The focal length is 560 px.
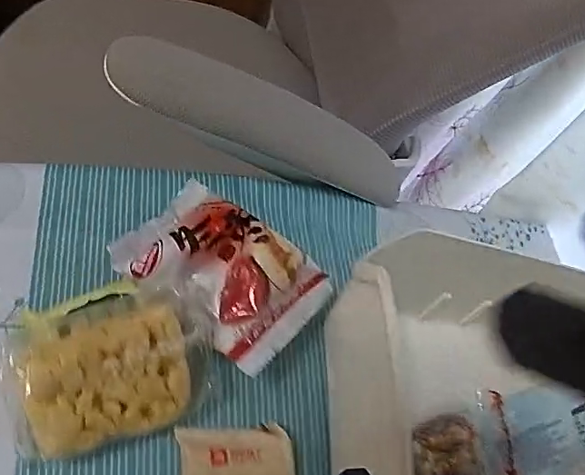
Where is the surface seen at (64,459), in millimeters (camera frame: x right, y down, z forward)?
(-111, 111, 247)

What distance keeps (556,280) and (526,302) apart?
261 millimetres

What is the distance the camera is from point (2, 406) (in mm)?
248

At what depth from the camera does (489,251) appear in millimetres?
314

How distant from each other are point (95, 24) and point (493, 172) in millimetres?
549

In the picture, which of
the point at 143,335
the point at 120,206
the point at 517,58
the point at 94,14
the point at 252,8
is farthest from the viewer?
the point at 252,8

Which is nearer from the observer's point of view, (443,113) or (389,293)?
(389,293)

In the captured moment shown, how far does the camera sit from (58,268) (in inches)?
11.84

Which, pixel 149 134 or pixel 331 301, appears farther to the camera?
pixel 149 134

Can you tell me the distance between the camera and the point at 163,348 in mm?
257

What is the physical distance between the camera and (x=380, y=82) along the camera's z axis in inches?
21.42

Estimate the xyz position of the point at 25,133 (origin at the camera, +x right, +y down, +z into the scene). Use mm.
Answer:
(-293, -126, 577)

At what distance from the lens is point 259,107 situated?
35.0 centimetres

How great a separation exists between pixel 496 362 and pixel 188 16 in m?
0.646

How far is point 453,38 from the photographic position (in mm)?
468

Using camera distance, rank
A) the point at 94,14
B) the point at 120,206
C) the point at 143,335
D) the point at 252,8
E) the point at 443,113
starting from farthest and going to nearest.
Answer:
the point at 252,8
the point at 94,14
the point at 443,113
the point at 120,206
the point at 143,335

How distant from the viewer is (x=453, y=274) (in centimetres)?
33.3

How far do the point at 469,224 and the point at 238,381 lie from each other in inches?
9.56

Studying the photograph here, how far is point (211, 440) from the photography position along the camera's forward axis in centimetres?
27.1

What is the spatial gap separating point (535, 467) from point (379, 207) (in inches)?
8.26

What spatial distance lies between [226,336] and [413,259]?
11.9 cm

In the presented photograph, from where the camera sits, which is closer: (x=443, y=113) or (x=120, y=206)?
(x=120, y=206)

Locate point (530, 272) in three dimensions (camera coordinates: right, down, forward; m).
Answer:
(0.154, 0.016, 0.336)
